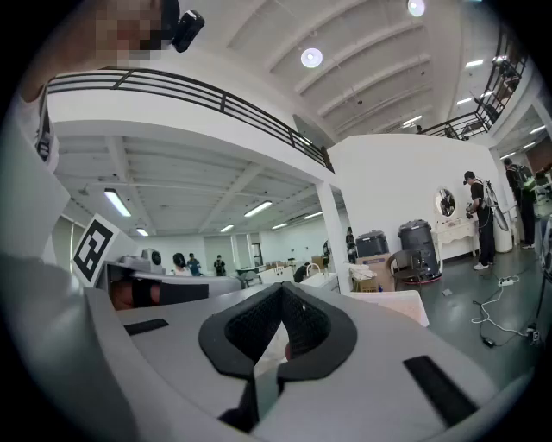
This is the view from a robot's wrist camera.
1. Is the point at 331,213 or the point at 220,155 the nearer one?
The point at 220,155.
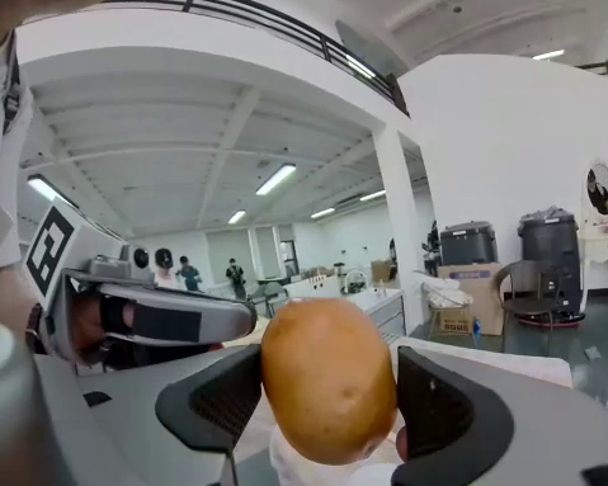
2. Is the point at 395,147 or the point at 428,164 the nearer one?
The point at 395,147.
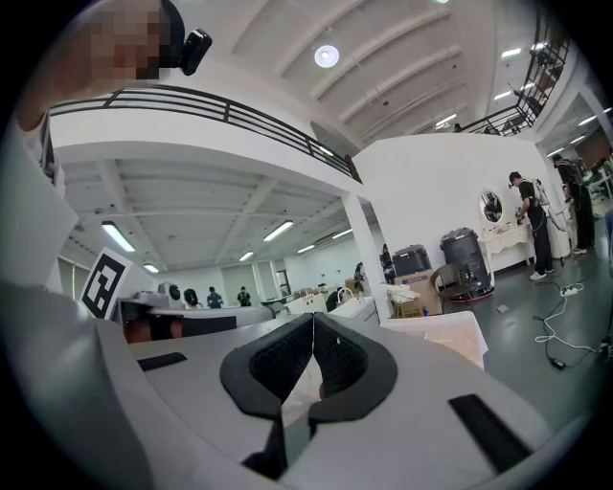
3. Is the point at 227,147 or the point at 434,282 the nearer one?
The point at 227,147.
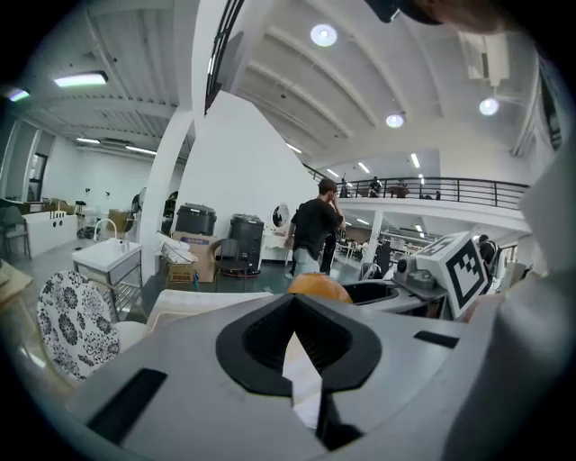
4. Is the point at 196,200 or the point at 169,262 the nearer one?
The point at 169,262.
